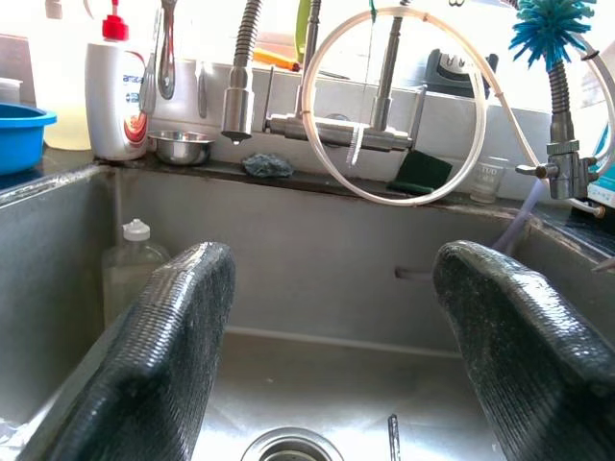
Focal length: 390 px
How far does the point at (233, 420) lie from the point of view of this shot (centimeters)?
About 42.0 centimetres from the camera.
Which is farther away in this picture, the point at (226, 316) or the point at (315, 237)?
The point at (315, 237) is further away.
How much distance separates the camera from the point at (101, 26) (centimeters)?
About 44.1 centimetres.
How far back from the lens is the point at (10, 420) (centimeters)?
35.0 centimetres or so.
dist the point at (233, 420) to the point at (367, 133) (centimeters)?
They're about 36.8 centimetres apart.
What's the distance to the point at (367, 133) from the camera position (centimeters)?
It's about 47.4 centimetres away.
